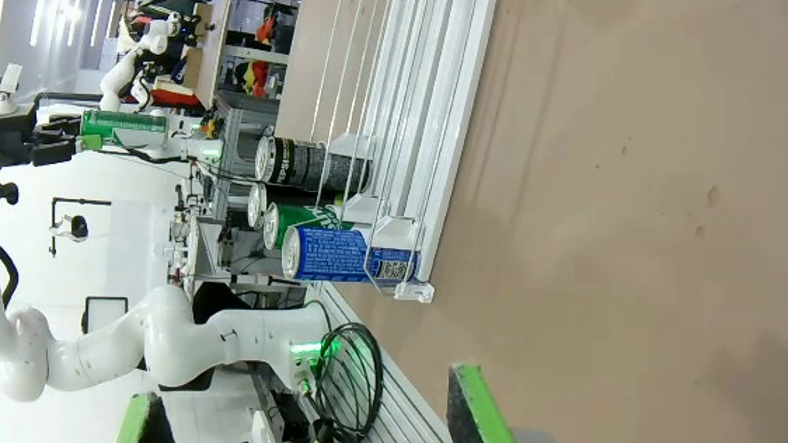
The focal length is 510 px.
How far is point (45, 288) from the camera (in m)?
3.712
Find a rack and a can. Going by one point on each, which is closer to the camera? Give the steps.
Rack: at (394, 111), depth ≈ 60.1 cm
Can: at (313, 253), depth ≈ 47.6 cm
Depths: 47.6 < 60.1
Closer to the camera: can
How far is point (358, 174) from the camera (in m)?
0.644
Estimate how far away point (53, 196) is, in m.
3.515
